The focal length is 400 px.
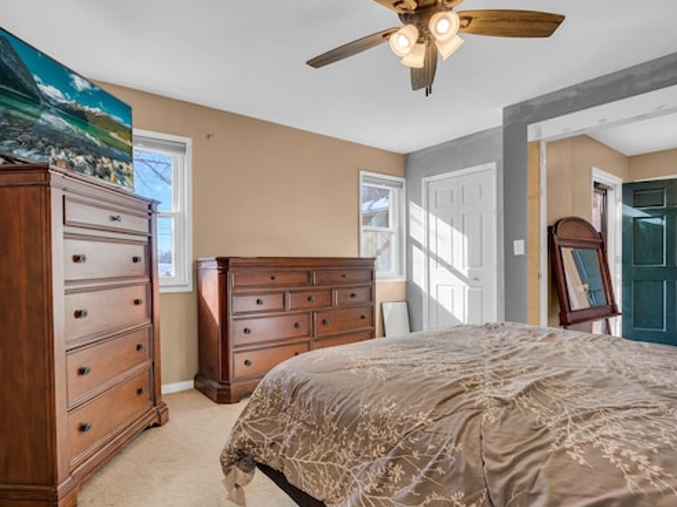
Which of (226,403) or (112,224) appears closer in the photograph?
(112,224)

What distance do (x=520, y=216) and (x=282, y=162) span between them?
2240mm

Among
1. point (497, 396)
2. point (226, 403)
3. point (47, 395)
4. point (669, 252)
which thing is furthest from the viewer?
point (669, 252)

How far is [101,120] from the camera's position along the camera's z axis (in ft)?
7.44

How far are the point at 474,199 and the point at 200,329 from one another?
3.12 metres

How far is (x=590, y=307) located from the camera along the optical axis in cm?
418

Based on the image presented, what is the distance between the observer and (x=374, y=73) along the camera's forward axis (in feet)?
9.68

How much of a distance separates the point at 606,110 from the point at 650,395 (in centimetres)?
284

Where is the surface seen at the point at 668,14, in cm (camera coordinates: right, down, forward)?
(183, -134, 247)

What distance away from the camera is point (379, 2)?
1730mm

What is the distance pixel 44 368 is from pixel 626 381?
80.9 inches

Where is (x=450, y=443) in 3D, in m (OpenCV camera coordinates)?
(0.25, 0.44, 0.93)

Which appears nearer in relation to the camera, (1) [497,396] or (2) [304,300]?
(1) [497,396]

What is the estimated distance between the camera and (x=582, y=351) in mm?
1615

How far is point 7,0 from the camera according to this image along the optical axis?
1.94 metres

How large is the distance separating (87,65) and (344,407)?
287 cm

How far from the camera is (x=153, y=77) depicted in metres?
2.83

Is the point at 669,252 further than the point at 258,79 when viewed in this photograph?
Yes

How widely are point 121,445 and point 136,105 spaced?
96.8 inches

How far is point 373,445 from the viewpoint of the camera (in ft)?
3.48

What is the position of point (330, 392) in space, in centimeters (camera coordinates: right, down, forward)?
(-3, 43, 123)

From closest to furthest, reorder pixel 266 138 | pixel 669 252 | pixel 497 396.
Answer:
pixel 497 396 < pixel 266 138 < pixel 669 252

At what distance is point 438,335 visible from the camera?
185cm
